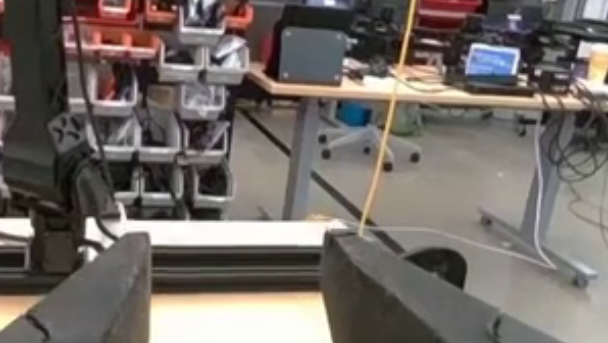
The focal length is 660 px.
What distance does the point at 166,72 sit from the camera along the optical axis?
7.170ft

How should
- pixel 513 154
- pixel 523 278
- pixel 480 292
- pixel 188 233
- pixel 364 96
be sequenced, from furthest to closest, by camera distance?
pixel 513 154 → pixel 523 278 → pixel 480 292 → pixel 364 96 → pixel 188 233

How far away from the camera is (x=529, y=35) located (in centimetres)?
314.1

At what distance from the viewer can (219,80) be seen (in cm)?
222.9

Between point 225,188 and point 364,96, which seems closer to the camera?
point 364,96

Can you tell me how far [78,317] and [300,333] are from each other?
590 mm

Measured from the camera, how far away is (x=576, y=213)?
12.561 ft

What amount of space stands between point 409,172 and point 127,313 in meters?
4.06

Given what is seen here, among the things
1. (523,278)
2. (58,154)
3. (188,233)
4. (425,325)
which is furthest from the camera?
(523,278)

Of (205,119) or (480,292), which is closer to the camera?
(205,119)

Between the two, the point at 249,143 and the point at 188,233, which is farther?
the point at 249,143

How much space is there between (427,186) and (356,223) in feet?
2.56

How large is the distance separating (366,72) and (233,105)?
1.721 ft

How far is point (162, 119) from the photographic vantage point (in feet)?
7.59

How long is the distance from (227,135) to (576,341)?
1398 mm

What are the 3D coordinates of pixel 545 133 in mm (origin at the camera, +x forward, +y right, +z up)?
(2935, 961, 160)

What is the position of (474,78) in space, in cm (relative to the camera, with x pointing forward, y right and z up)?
(274.3, 64.4, 36.7)

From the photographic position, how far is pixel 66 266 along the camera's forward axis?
0.63 m

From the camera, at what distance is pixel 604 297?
114.25 inches

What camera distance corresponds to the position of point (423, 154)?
452.4cm

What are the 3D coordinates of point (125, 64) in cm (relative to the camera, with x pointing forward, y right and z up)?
(215.6, -60.4, 36.3)

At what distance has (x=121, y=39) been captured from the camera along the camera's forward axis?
211.8 centimetres

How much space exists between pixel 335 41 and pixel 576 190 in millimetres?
2453
